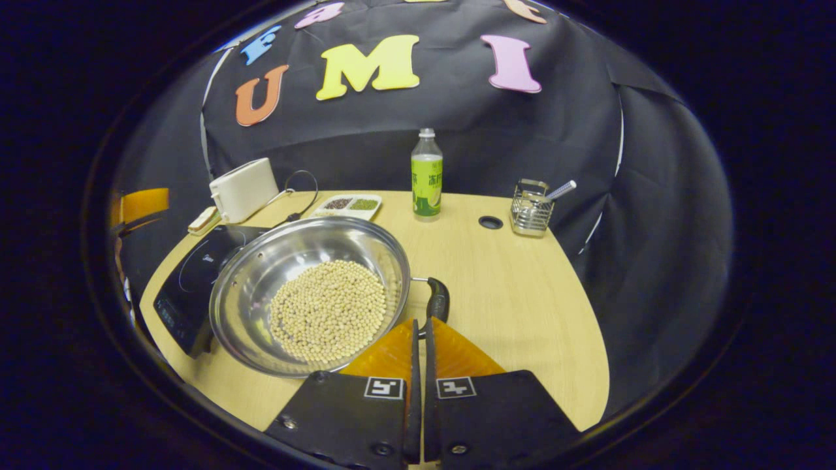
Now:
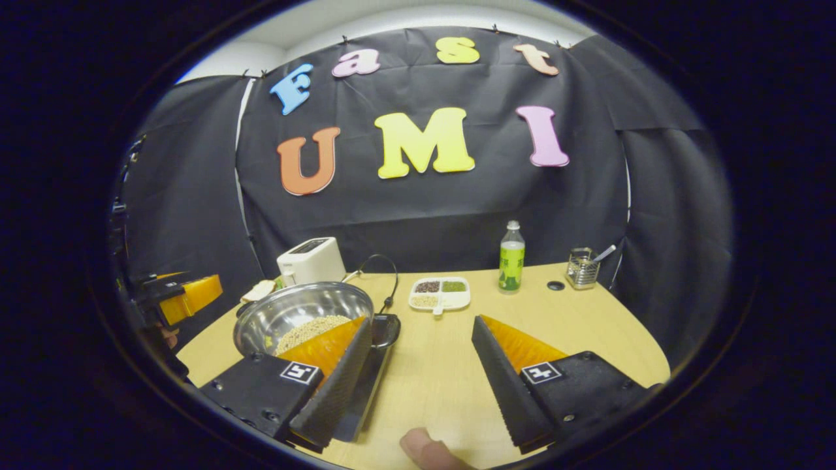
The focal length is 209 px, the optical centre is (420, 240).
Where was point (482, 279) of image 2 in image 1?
[402, 200]
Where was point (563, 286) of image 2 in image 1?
[500, 225]
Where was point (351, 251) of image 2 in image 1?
[289, 174]
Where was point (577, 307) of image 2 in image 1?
[504, 253]
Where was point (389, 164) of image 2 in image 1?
[328, 87]
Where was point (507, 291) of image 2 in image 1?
[421, 217]
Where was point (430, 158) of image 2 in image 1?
[370, 77]
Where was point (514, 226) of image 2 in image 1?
[428, 133]
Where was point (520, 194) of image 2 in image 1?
[471, 112]
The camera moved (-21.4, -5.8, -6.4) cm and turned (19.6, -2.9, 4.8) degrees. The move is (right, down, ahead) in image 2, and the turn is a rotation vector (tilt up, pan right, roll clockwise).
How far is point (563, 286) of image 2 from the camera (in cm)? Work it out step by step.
In image 1: (500, 225)
Lens distortion: too large to triangulate
Estimated depth ≈ 48.9 cm
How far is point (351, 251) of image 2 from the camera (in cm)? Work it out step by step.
In image 1: (289, 174)
Lens distortion: too large to triangulate
Estimated depth ≈ 82.8 cm
